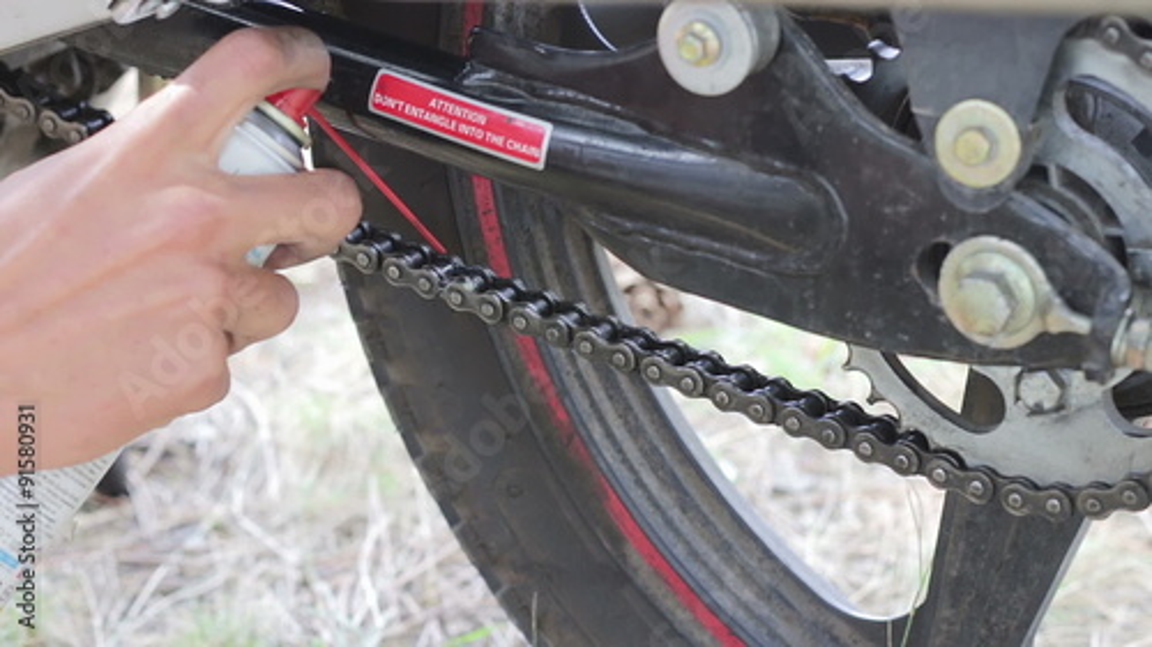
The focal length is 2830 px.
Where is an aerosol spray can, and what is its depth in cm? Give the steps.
Location: (270, 143)
Opposite edges: (249, 261), (289, 90)
Apparent size = √((289 − 249)² + (261 − 90)²) = 176 px
Actual size ≈ 5.9 cm
Distance from the camera = focal length × actual size / apparent size = 2830 × 5.9 / 176 = 94.9 cm
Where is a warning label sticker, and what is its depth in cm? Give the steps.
Location: (461, 118)
Opposite edges: (372, 88), (547, 148)
Apparent size = √((547 − 372)² + (148 − 88)²) = 185 px
Actual size ≈ 6.3 cm
Distance from the camera = focal length × actual size / apparent size = 2830 × 6.3 / 185 = 96.4 cm
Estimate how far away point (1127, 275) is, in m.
0.875
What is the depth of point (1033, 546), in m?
1.001
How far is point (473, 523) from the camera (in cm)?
113.6
